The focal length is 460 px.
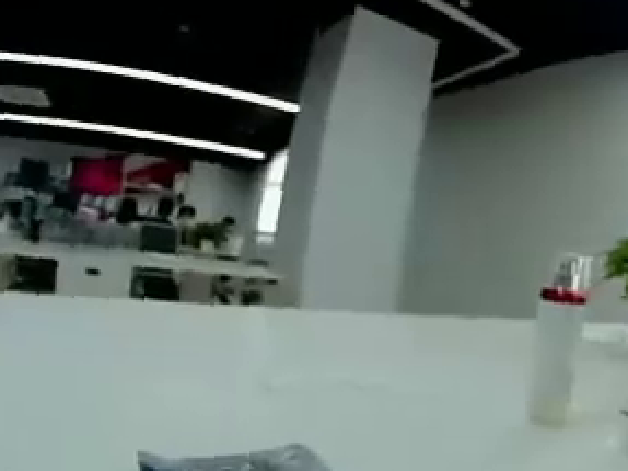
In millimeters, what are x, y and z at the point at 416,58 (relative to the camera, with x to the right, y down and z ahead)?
(654, -1275, 3103)

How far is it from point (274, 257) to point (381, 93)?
129.3 cm

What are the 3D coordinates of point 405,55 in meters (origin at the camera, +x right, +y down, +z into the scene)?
(0.568, -1.271, 3.072)

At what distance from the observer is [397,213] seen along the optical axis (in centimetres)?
300.4

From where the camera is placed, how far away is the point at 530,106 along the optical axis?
3.001 metres

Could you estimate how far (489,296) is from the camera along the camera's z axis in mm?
3016

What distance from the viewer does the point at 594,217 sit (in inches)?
92.63

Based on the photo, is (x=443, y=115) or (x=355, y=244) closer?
(x=355, y=244)

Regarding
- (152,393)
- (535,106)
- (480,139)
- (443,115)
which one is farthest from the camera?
(443,115)

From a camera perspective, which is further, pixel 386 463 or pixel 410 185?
pixel 410 185

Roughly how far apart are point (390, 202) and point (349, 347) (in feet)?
7.909

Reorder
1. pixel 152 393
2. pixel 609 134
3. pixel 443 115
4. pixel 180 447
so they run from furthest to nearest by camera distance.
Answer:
pixel 443 115 > pixel 609 134 > pixel 152 393 > pixel 180 447

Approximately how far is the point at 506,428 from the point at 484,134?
3.349 meters

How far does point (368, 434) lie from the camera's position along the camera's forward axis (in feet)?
1.071

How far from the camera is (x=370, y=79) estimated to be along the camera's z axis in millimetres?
2958

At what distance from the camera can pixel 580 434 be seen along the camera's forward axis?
1.083ft

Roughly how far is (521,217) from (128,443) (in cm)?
301.9

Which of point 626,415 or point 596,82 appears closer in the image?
point 626,415

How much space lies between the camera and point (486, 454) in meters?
0.294

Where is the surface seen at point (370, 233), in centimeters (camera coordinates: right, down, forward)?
(36.1, -1.2, 293.3)

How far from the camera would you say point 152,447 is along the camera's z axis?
26.4cm

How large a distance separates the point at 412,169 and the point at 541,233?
962 millimetres

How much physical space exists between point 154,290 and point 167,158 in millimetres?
1925
